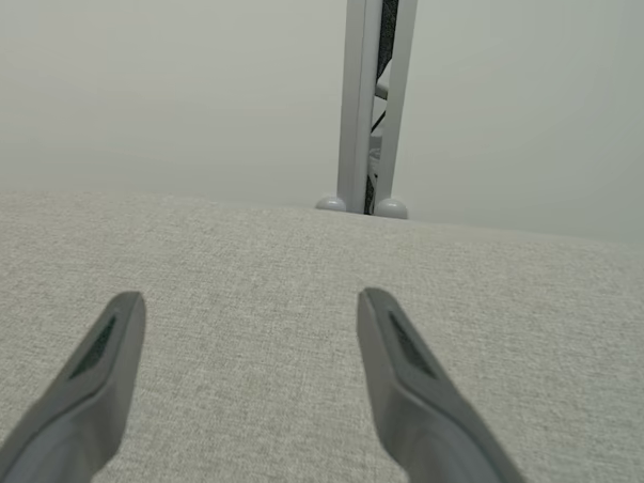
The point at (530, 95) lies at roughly 57.6cm from the camera.
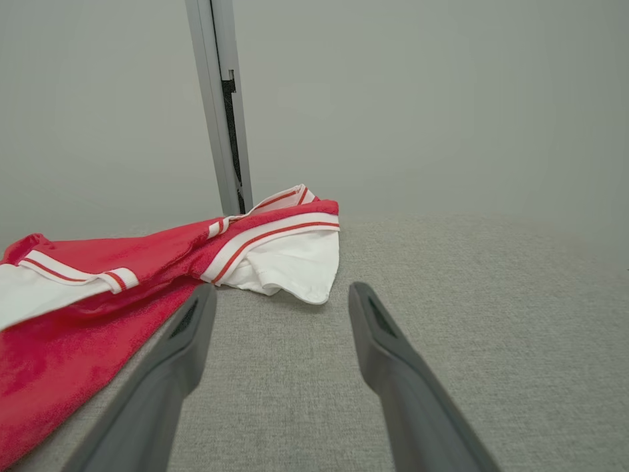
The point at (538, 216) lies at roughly 74.8cm from the camera.
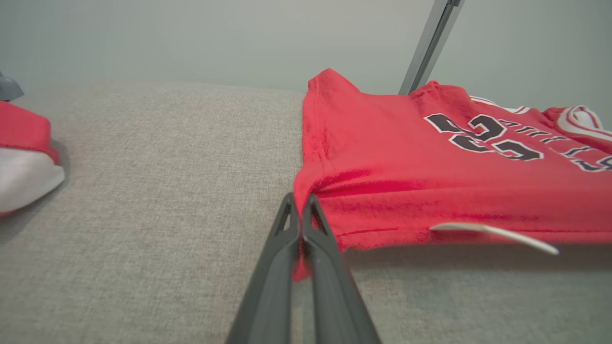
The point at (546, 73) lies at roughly 57.8cm from the camera.
